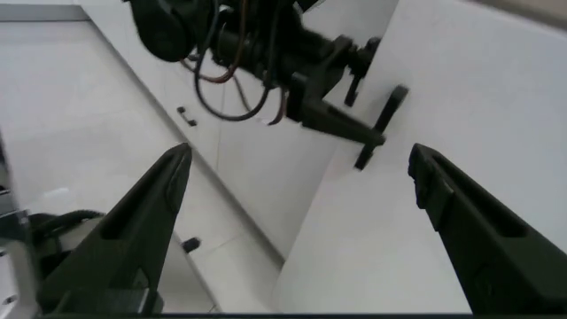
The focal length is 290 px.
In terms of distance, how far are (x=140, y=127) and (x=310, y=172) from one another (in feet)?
2.684

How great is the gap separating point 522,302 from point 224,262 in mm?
824

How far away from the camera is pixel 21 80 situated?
122.6 centimetres

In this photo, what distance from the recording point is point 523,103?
0.925ft

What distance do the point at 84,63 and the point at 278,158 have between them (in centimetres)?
121.6

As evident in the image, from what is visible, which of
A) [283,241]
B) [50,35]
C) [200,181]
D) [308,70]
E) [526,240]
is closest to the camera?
[526,240]

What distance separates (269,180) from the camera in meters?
0.738

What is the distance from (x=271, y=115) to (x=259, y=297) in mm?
479

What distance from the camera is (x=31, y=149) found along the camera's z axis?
100.0 centimetres

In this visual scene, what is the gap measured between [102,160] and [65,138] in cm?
18.8

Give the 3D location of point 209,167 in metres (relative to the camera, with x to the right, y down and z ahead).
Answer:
(-0.253, 0.030, 1.044)

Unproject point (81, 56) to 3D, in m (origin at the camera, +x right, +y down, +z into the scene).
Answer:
(-0.949, -0.495, 1.377)

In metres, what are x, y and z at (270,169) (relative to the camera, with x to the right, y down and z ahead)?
(-0.023, 0.025, 0.716)

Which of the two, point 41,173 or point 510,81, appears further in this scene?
point 41,173

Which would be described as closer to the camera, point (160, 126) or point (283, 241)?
point (283, 241)

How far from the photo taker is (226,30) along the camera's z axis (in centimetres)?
28.9

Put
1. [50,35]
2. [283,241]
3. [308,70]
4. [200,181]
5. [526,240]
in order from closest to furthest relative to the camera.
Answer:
[526,240] < [308,70] < [283,241] < [200,181] < [50,35]

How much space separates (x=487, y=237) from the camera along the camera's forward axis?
7.6 centimetres

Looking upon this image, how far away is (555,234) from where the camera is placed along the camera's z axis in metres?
0.292

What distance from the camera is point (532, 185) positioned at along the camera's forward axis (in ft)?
0.969

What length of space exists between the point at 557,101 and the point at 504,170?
0.082 m

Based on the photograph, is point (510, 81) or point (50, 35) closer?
point (510, 81)

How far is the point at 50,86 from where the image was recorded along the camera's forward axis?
1220 mm
